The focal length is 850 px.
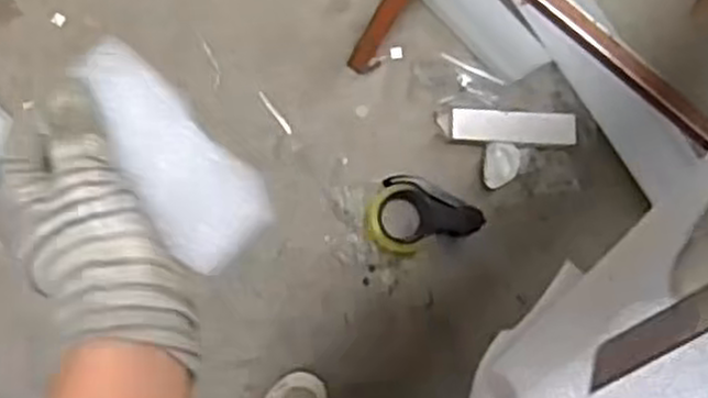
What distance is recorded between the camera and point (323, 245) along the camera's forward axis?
4.238ft

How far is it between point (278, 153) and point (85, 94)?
3.088 feet

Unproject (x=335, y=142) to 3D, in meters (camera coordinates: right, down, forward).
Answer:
(-0.029, -0.088, 1.320)

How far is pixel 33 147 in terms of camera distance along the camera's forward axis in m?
0.359

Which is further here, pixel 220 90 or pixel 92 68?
pixel 220 90

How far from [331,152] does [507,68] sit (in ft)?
0.997

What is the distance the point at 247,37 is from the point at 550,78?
1.530ft

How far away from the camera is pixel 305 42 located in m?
1.329

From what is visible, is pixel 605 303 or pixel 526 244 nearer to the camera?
pixel 605 303

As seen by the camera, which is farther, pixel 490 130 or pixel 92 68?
pixel 490 130

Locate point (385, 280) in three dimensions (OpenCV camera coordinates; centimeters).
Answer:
(4.5, 12.2, 130.6)

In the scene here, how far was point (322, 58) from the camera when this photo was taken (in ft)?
4.377

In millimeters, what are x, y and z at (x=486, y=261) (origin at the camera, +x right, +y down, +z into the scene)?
(200, 93, 1338)

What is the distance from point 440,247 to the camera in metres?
1.315

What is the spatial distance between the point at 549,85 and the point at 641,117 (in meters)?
0.139

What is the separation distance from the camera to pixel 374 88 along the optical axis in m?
1.343

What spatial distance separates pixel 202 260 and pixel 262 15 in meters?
1.009

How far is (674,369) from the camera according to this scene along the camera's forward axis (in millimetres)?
387

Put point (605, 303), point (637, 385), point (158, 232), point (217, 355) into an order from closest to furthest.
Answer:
1. point (158, 232)
2. point (637, 385)
3. point (605, 303)
4. point (217, 355)

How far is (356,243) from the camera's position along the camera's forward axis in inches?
51.25

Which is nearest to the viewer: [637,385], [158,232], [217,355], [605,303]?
[158,232]

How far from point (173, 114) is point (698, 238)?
0.690 ft

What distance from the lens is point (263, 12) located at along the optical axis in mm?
1310
